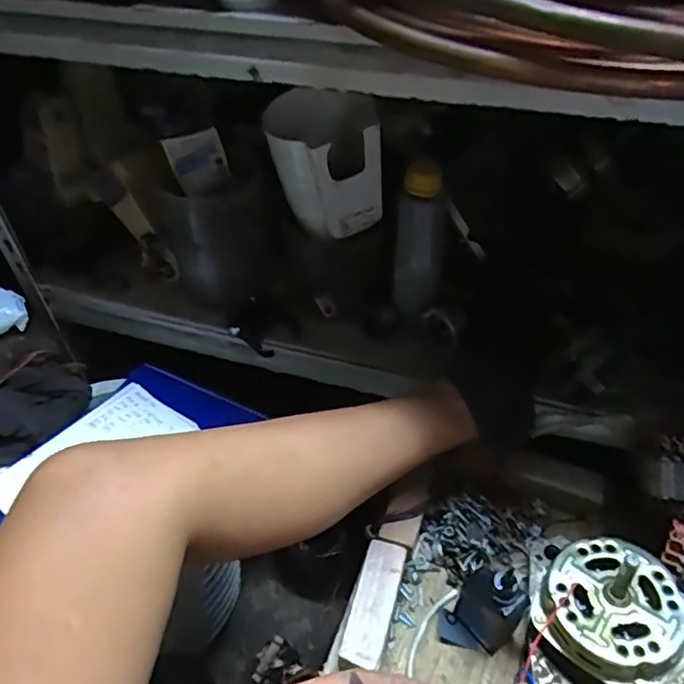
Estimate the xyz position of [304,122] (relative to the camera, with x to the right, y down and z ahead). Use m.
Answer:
(-0.041, -0.240, 0.625)

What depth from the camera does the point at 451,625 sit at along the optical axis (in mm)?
584

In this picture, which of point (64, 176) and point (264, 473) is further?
point (64, 176)

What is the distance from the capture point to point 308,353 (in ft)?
2.357

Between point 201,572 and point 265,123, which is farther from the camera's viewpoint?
point 201,572

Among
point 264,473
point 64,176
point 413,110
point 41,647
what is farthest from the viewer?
point 64,176

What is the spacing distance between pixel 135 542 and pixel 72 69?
426 mm

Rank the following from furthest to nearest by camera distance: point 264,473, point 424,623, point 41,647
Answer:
point 424,623 → point 264,473 → point 41,647

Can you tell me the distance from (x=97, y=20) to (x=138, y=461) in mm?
361

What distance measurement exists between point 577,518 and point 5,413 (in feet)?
2.195

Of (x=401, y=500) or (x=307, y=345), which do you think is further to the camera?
(x=307, y=345)

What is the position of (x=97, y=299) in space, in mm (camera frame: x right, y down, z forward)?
(-337, -59, 788)

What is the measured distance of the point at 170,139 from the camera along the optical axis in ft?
2.255

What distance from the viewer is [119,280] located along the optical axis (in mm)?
827

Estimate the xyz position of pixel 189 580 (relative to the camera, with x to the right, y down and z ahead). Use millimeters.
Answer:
(-189, 295, 709)

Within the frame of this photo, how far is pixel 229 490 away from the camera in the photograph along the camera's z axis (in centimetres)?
43.9

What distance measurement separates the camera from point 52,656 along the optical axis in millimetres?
338

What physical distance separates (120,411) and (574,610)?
560 mm

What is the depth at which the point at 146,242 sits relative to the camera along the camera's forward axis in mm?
794

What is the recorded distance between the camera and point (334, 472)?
49.9cm

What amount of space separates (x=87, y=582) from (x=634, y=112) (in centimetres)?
49.7

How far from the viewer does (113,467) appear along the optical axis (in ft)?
1.337

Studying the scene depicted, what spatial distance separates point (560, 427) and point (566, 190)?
28.4 cm
